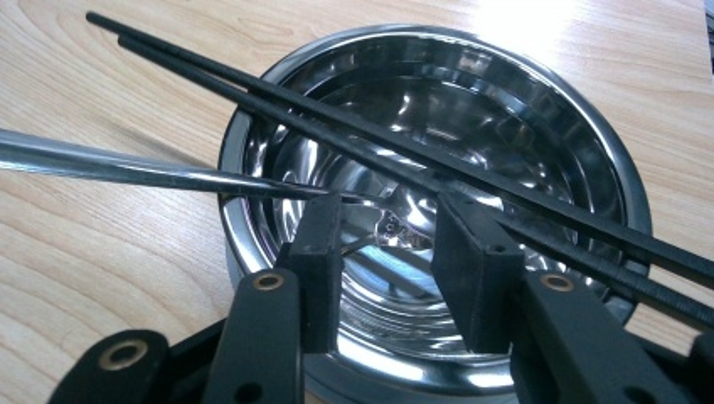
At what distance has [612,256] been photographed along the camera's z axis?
94 mm

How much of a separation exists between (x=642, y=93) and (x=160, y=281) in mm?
278

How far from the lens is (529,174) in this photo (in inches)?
5.77

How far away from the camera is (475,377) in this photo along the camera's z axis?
0.08 metres

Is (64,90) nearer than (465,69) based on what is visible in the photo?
No

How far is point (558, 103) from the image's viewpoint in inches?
5.47

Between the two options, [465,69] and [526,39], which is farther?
[526,39]

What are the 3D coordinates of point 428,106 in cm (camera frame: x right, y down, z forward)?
(3.3, -4.3, 16.4)

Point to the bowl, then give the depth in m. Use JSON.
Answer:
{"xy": [590, 127], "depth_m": 0.131}

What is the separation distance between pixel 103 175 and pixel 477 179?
0.297 ft

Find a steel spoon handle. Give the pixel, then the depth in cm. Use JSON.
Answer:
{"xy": [127, 159], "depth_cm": 8.9}

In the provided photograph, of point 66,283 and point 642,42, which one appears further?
point 642,42

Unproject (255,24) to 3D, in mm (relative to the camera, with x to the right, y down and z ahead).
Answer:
(-62, -110, 225)

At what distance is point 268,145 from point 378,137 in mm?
38

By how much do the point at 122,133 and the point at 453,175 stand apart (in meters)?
0.16

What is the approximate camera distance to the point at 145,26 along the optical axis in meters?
0.22

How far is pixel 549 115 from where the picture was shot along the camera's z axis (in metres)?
0.14

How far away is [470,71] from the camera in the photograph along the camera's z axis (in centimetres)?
15.4

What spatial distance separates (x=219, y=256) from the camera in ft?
0.49
